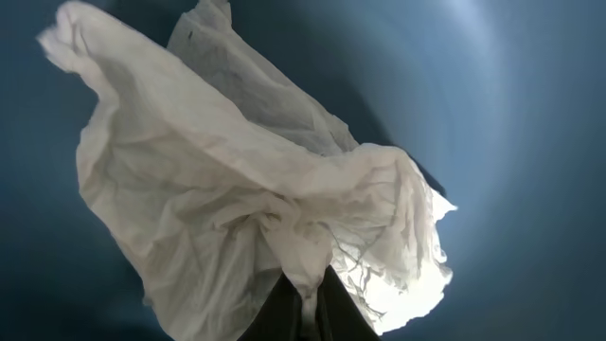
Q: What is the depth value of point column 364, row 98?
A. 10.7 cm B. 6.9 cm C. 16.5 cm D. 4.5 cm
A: A
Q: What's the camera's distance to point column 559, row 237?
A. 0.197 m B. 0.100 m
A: B
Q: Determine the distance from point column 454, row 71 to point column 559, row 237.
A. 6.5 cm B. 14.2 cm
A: A
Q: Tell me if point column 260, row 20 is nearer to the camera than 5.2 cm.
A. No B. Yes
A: A
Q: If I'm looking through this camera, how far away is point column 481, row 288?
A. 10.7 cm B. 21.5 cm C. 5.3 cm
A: A
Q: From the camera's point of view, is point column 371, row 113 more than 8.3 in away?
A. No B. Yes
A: A
